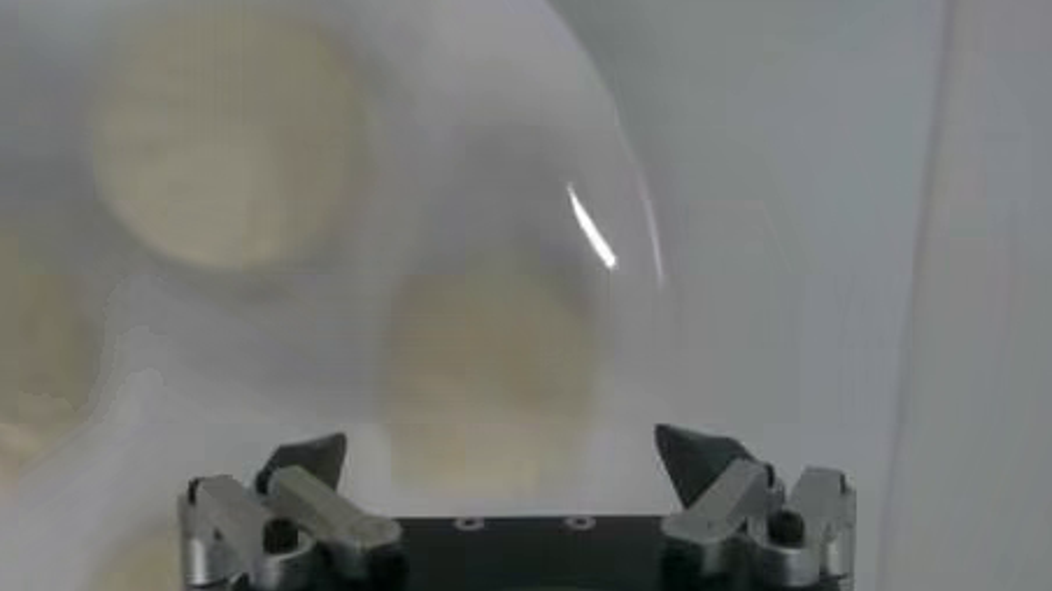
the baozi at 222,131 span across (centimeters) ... 8.2
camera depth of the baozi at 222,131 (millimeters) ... 238
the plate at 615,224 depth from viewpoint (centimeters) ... 28.2
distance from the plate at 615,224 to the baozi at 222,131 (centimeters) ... 14.0
